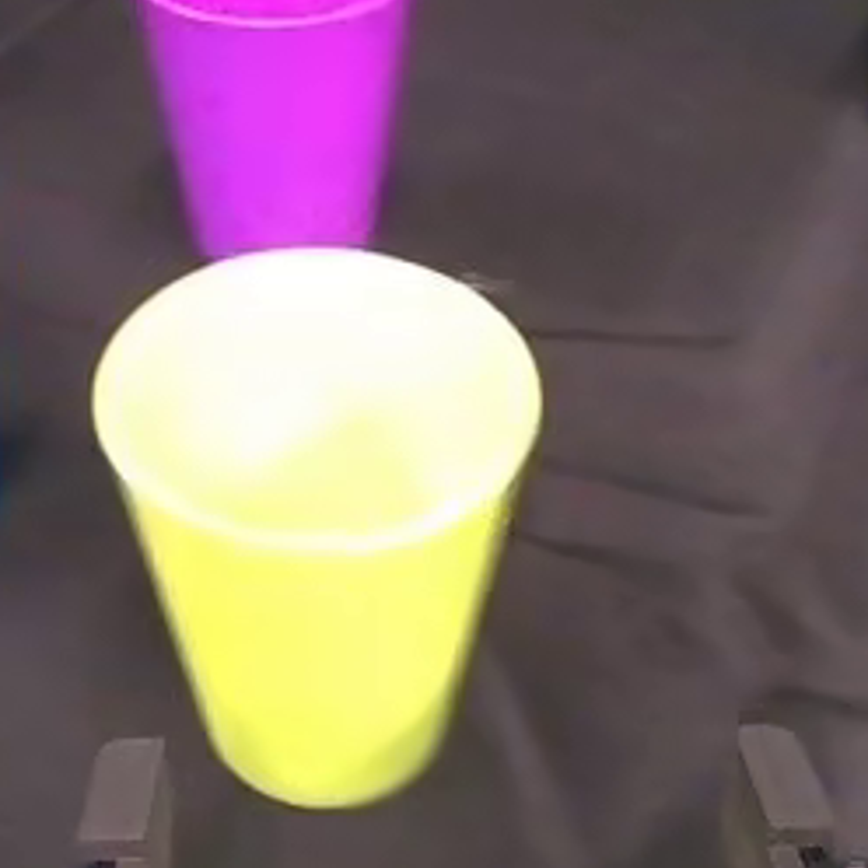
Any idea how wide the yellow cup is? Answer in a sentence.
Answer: The width across the yellow cup works out to 6.1 centimeters.
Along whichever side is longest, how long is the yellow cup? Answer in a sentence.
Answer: From one end to the other, the yellow cup is roughly 8.8 centimeters.
